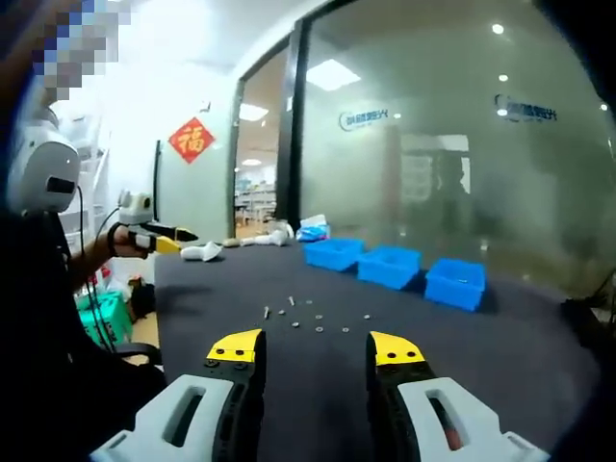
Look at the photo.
- farther object (pixel 316,397 | pixel 468,353): pixel 468,353
- pixel 468,353 to pixel 407,151 dist (centimetres): 62.8
- pixel 388,172 / pixel 328,231 distance (centimetres): 33.7
- pixel 407,151 distance to camera (centimetres): 60.8
- pixel 149,165 to pixel 316,397 straight line (centimetres): 193.5
